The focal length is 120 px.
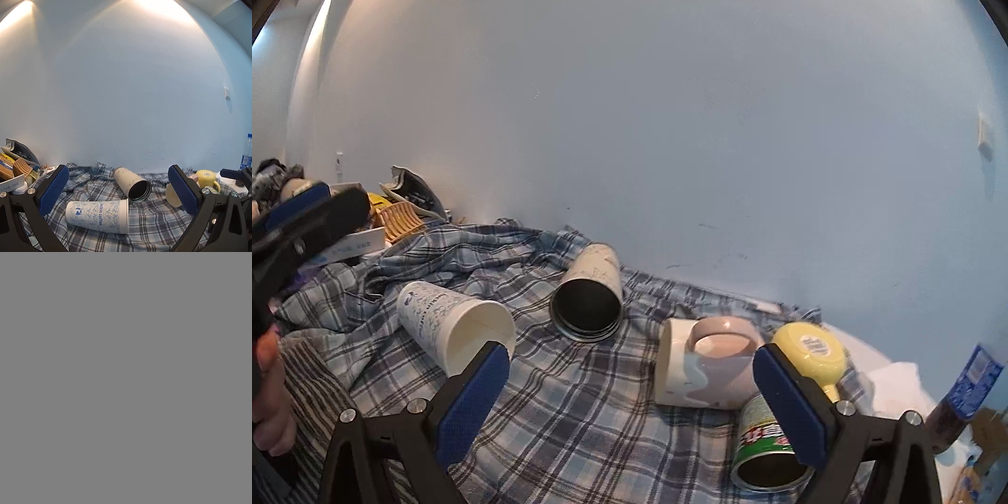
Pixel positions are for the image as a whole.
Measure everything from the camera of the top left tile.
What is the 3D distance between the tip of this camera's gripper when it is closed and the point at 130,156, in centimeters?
42.6

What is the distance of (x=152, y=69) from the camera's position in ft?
1.78

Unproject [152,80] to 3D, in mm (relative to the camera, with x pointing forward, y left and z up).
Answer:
(545, -130, 220)

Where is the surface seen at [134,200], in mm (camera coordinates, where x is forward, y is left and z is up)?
(312, -29, -227)

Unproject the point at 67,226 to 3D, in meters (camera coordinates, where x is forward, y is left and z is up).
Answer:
(0.173, 0.128, -0.228)

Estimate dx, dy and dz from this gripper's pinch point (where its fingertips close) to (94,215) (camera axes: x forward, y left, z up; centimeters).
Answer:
(4.5, 5.1, -13.0)

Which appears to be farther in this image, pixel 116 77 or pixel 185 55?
pixel 185 55

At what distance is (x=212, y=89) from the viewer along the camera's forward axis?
24.56 inches

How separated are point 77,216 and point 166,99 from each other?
58.0 centimetres

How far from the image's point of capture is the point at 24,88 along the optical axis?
0.43 metres

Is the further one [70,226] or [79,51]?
[79,51]

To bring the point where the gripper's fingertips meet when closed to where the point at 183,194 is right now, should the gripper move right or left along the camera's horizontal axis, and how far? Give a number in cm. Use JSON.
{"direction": "right", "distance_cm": 5.3}

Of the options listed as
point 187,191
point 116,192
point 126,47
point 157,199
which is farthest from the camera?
point 126,47

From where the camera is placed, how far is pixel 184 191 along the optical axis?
7.3cm

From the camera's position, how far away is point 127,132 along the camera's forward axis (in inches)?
21.05

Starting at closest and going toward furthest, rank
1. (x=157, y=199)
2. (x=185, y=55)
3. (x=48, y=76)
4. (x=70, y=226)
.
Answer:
(x=70, y=226) < (x=157, y=199) < (x=48, y=76) < (x=185, y=55)

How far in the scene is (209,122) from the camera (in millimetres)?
621

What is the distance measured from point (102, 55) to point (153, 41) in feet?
1.00

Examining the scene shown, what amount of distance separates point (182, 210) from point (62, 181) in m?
0.34

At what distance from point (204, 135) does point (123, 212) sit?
66.3 cm

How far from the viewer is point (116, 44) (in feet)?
1.66

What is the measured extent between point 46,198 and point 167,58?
71.7 centimetres

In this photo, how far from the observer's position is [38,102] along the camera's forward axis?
453 mm

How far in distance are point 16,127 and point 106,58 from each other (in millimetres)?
588

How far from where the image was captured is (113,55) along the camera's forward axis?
507mm

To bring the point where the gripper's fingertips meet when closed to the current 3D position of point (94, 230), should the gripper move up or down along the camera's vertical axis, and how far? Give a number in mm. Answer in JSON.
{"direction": "down", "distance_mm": 191}

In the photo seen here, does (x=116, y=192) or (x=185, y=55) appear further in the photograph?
(x=185, y=55)
